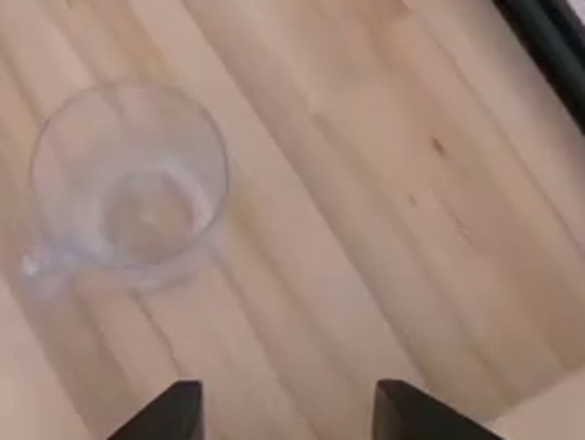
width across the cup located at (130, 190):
9cm.
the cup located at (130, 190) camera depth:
36cm.
